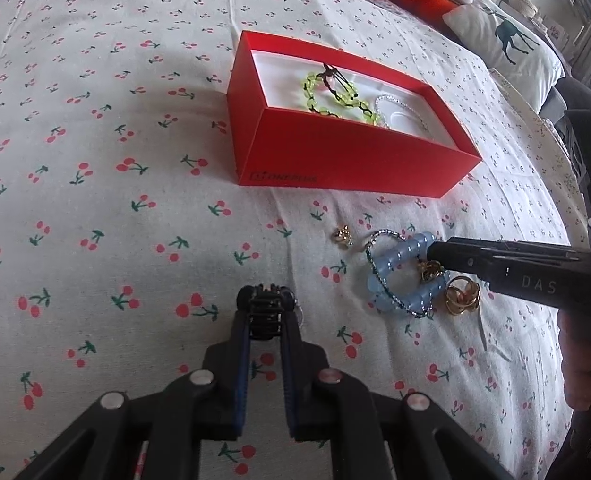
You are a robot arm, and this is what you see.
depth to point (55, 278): 99mm.
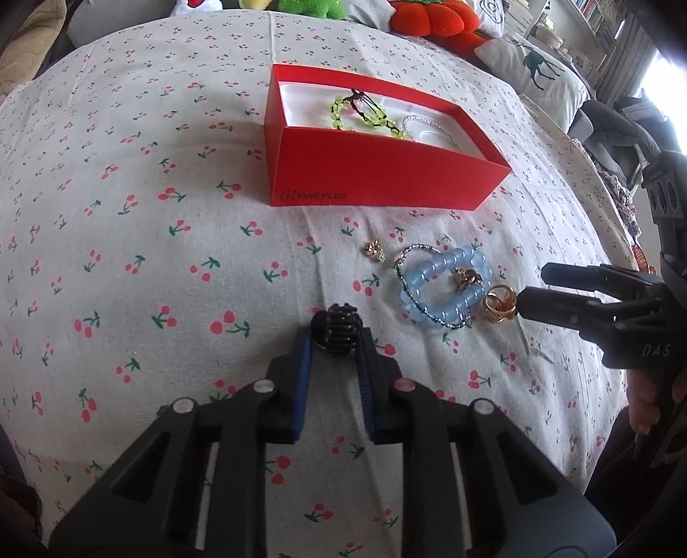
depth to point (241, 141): 167mm.
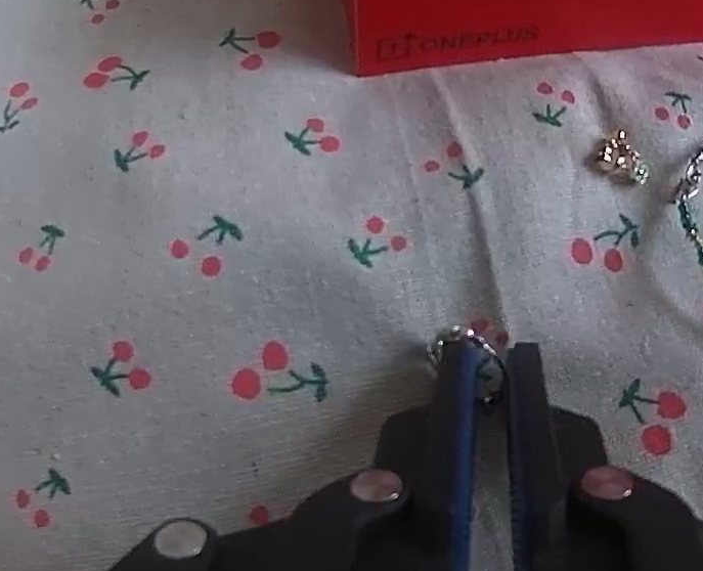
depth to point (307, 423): 118mm.
